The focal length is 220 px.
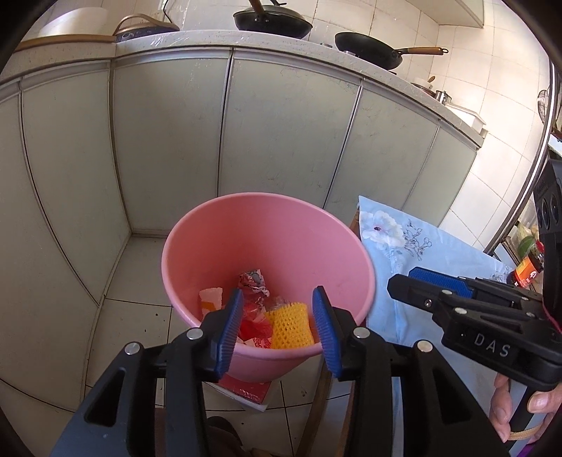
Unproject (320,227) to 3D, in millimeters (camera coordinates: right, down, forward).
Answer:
(56, -15, 296)

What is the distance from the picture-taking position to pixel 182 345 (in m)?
0.07

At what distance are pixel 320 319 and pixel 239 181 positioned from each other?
0.67 m

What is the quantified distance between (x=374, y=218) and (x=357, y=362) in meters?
0.28

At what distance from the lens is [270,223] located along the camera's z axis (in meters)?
0.32

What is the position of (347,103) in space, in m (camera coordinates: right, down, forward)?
(0.213, -0.420, 0.560)

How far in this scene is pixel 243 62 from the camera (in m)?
0.45

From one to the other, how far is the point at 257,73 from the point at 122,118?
1.450 ft

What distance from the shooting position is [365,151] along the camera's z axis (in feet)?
2.23

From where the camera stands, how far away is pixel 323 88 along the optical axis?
524 millimetres

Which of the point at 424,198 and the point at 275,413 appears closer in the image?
the point at 275,413

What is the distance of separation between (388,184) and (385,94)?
36.8 cm

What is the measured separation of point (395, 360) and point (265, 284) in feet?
1.07

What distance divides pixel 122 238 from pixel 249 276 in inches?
26.32

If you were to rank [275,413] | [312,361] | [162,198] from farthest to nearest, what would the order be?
1. [162,198]
2. [312,361]
3. [275,413]

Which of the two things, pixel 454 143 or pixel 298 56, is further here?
pixel 454 143

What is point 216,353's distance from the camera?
71mm

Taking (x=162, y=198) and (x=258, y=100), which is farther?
(x=162, y=198)

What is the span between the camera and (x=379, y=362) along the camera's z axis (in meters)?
0.06

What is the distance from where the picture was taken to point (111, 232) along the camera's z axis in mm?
605

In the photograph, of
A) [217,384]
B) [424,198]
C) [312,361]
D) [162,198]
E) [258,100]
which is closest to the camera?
[217,384]

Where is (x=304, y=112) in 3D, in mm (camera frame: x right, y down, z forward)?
(73, -380, 573)

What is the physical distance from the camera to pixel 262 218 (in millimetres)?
315
